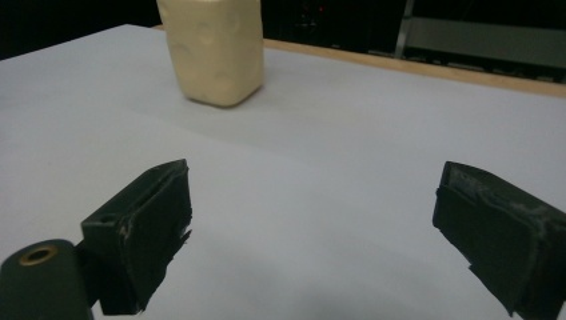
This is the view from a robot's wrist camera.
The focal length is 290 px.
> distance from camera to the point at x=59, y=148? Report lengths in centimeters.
27.1 cm
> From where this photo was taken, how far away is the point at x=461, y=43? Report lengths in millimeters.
1419 mm
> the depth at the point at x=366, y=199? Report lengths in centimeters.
21.2 cm
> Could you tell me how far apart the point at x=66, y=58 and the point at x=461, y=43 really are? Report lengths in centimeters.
160.9 cm
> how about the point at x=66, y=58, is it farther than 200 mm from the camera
yes
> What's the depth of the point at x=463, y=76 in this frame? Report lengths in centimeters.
38.2 cm
